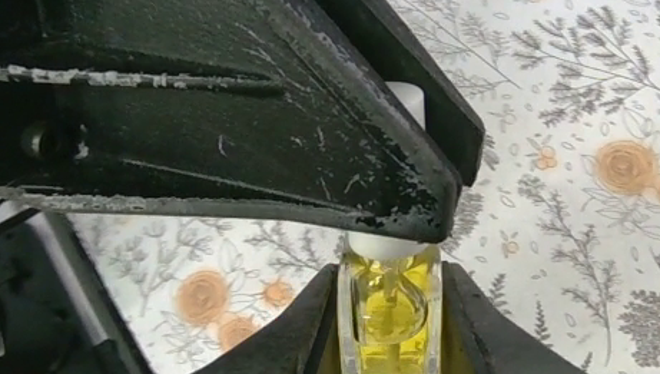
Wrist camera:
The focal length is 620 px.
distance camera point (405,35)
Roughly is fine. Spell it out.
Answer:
Eleven centimetres
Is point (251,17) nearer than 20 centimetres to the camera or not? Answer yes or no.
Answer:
Yes
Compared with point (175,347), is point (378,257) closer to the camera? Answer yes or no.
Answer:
Yes
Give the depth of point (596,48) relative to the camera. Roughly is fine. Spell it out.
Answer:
Forty-three centimetres
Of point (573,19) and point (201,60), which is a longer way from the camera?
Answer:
Point (573,19)
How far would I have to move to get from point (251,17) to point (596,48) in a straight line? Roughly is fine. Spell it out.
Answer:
Forty centimetres
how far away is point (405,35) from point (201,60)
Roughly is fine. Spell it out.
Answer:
Four centimetres
